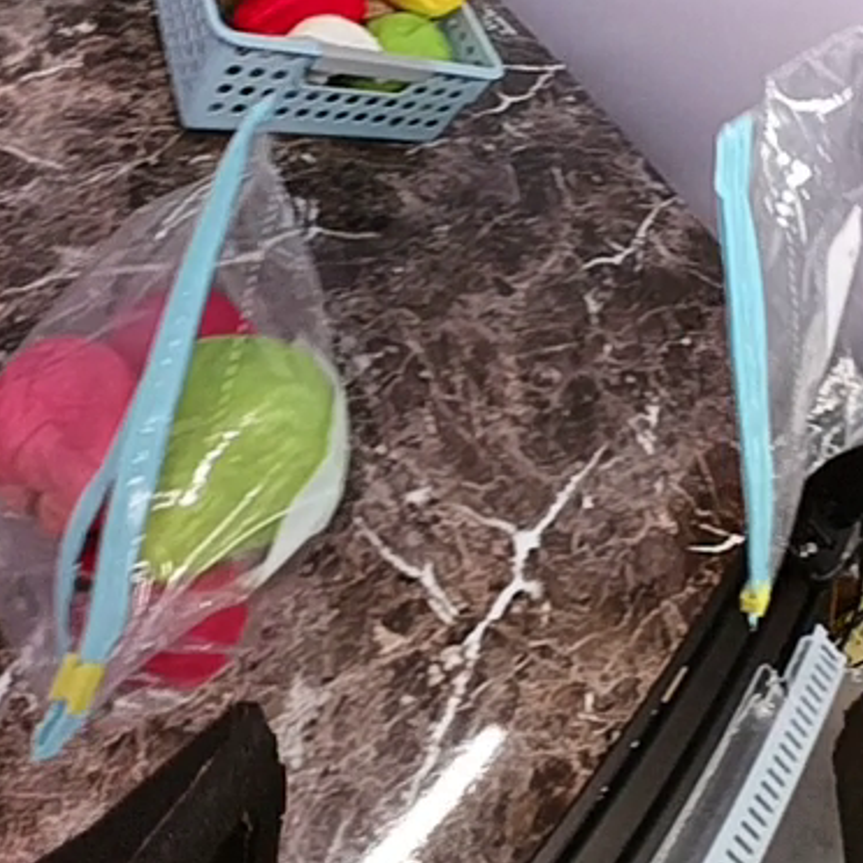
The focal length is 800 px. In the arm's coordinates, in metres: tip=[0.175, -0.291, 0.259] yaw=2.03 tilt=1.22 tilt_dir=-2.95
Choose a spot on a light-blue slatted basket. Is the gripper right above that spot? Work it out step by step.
Light-blue slatted basket: pixel (321, 77)
Where the gripper would land: (181, 811)
Offset right in the picture ~ -0.031 m, after correcting for the viewing angle (in raw pixels, the point is right of the landing spot)
Offset up in the picture ~ 0.388 m
Picture right, in the arm's axes = (cos(yaw), sin(yaw)) = (cos(2.03), sin(2.03)) = (-0.443, 0.896)
Picture up, in the arm's axes = (-sin(yaw), cos(yaw)) = (-0.896, -0.443)
Move = offset right * picture right + offset up * picture up = -0.031 * (-0.443, 0.896) + 0.388 * (-0.896, -0.443) = (-0.334, -0.200) m
New position = tip + move = (0.175, -0.291) + (-0.334, -0.200) = (-0.159, -0.491) m
Length of the move = sqrt((-0.334)**2 + (-0.200)**2) = 0.389 m
Lined up (within 0.02 m)? 0.389 >= 0.02, so no
